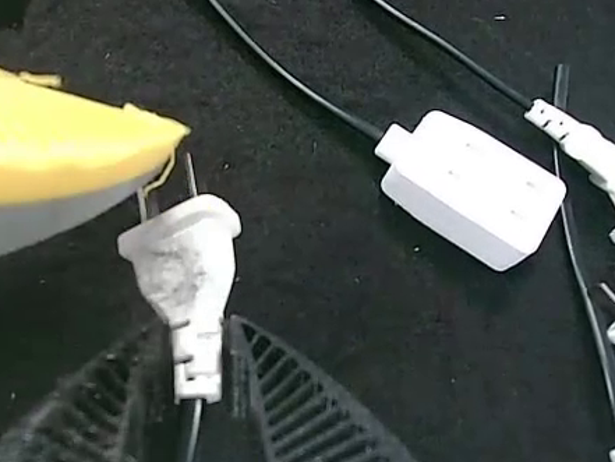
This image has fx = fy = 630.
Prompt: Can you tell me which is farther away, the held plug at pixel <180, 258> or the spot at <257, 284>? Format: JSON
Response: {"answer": "spot at <257, 284>"}

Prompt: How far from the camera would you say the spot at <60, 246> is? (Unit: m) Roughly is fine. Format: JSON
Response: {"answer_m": 0.18}

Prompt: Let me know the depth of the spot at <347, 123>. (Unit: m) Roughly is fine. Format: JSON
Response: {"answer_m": 0.21}

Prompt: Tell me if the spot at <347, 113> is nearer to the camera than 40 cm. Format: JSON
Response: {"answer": true}

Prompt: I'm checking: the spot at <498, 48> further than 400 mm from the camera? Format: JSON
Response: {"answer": false}

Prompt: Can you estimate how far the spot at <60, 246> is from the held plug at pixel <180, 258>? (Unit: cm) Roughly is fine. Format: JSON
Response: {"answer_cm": 6}

